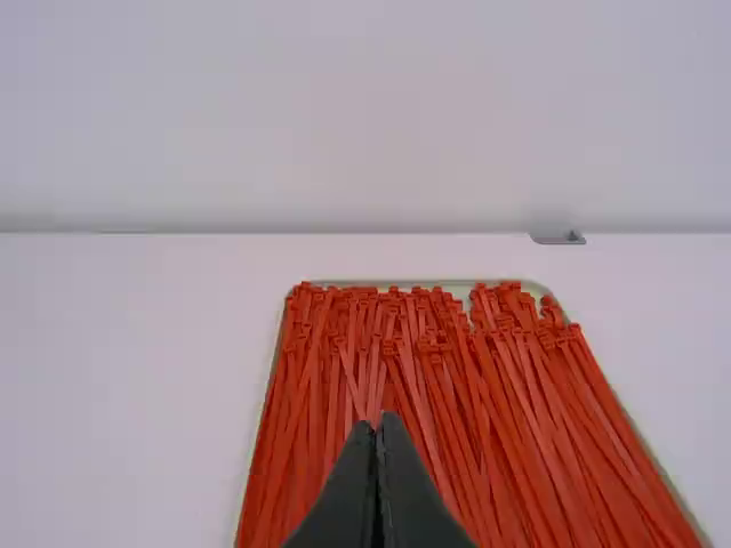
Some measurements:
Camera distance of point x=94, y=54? 469 millimetres
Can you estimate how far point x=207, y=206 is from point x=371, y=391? 362 millimetres
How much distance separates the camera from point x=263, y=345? 385 millimetres
